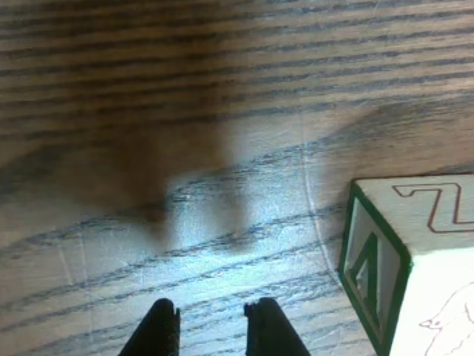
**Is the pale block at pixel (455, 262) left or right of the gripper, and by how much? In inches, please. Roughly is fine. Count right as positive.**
2

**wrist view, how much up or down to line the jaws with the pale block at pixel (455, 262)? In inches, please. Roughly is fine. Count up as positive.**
1

